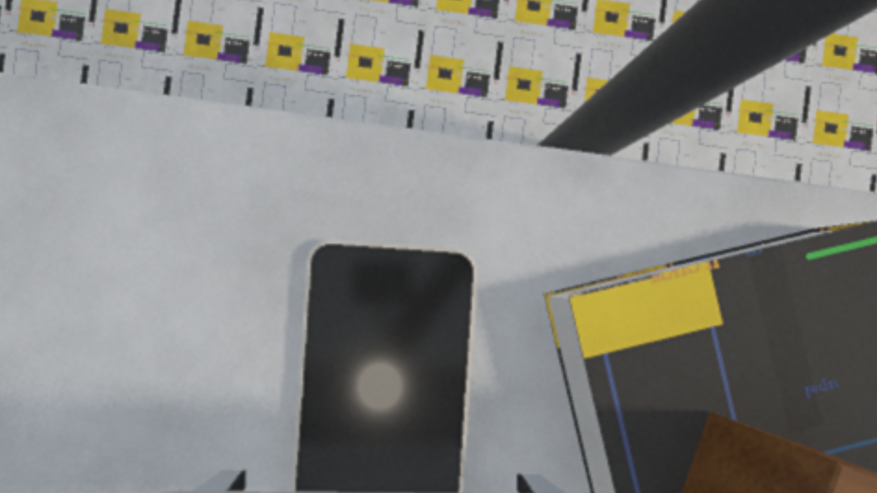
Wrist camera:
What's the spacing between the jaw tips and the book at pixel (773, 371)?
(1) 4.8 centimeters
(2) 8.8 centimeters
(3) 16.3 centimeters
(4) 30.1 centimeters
(3) 16.3 centimeters
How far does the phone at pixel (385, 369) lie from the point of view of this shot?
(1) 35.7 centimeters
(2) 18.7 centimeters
(2) 18.7 centimeters
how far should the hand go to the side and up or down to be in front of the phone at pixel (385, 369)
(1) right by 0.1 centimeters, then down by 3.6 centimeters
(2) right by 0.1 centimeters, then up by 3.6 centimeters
(2) right by 0.1 centimeters, then up by 3.6 centimeters
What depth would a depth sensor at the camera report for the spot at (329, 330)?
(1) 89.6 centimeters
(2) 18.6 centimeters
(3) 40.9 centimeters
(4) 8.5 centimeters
(2) 18.6 centimeters
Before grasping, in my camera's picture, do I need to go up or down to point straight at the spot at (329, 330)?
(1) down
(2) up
(2) up
